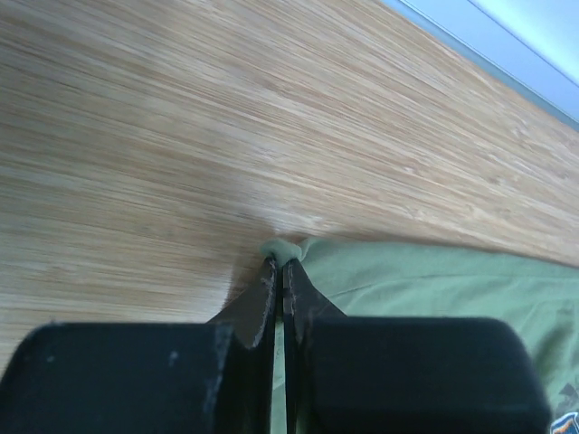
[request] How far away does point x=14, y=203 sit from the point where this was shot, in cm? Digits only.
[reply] 11.6
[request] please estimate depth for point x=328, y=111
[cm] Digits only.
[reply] 15.8
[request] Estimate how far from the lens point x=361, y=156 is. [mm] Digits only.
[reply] 170
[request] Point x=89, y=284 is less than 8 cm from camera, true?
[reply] no
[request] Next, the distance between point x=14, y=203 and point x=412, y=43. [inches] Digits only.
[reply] 7.0
